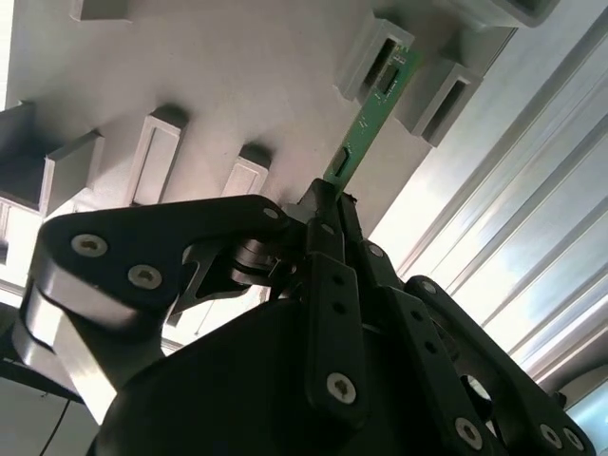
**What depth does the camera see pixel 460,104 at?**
The camera is 16.5cm from pixel 460,104.

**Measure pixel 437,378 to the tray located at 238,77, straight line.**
Close to 15.9cm.

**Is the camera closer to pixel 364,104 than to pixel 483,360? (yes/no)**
no

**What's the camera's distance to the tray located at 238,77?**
About 18.2cm.

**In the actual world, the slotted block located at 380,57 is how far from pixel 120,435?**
roughly 16.1cm

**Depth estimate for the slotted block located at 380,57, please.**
Close to 16.2cm.

